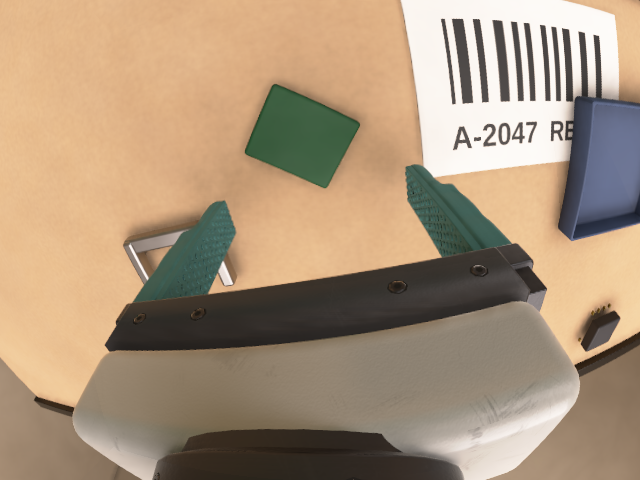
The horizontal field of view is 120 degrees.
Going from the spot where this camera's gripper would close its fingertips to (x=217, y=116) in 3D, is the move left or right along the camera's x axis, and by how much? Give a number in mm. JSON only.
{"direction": "left", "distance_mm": 64}

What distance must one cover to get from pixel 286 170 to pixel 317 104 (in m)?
0.047

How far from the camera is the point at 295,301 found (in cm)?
7.2

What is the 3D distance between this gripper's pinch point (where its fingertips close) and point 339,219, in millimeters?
38

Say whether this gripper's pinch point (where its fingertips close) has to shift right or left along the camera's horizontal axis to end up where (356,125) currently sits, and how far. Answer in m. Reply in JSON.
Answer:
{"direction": "right", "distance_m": 0.025}

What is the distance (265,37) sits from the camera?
0.154m

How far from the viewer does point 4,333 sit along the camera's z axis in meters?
0.327

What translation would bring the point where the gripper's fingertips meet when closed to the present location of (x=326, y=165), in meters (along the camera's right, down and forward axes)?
(0.006, -0.023, 0.008)

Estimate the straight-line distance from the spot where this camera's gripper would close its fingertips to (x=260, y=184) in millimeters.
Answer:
45

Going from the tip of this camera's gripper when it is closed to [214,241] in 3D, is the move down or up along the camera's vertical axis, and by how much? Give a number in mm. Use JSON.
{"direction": "down", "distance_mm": 25}

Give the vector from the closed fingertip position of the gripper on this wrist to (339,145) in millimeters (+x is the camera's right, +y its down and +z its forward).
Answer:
(14, -35, 1)

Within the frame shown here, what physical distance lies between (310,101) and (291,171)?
0.047m

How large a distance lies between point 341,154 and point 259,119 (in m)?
0.056

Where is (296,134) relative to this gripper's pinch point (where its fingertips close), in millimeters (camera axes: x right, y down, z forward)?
(-12, -41, -2)

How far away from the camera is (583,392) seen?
1.397 meters

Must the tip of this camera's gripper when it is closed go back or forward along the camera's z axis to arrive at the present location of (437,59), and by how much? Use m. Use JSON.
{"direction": "back", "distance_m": 0.026}

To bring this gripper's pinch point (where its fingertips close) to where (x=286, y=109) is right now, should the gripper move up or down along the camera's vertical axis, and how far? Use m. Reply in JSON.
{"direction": "up", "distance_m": 0.055}

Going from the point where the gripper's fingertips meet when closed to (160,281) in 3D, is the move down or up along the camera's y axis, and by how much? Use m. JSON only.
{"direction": "down", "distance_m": 0.041}

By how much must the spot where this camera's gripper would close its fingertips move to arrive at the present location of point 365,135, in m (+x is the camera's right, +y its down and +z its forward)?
(0.031, -0.042, 0.003)

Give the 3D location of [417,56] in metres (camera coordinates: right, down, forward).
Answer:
(0.060, -0.112, 0.158)
